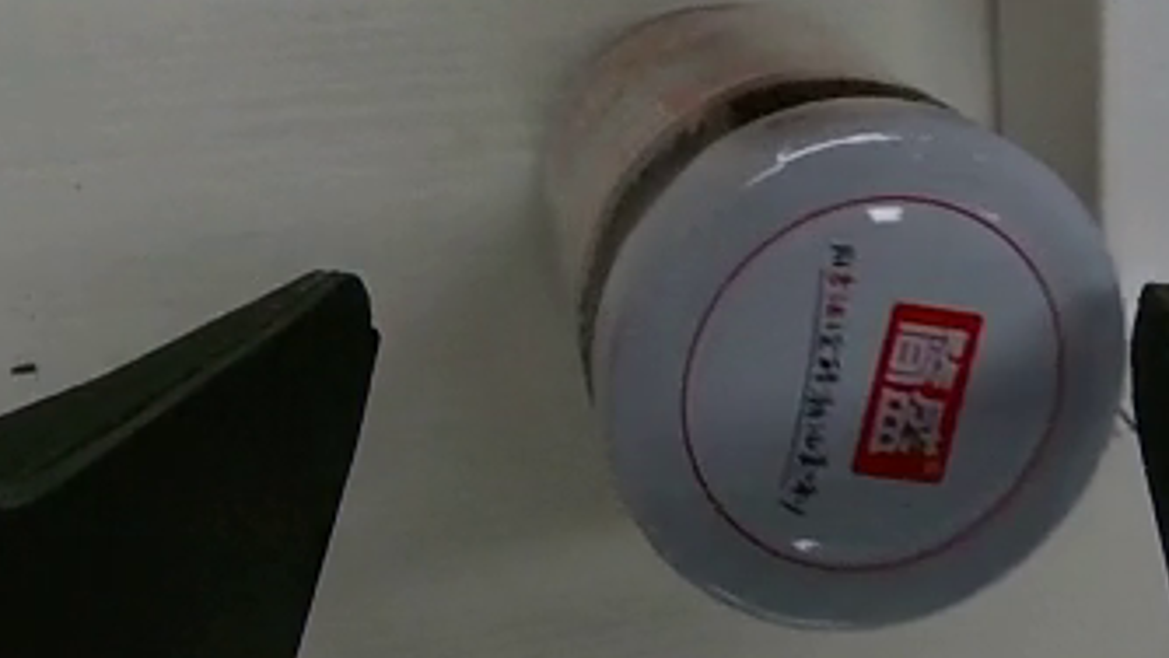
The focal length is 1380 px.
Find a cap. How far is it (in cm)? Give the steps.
Position in the image: (862, 316)
Opposite edges: (857, 99), (857, 624)
Apparent span = 624 − 99 = 525 px
Real span ≈ 6.1 cm
Distance = focal length × real span ÷ apparent span = 1380 × 6.1 ÷ 525 = 16.0 cm
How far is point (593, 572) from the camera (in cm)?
25.4
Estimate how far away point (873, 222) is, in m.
0.147
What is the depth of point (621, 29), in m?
0.232
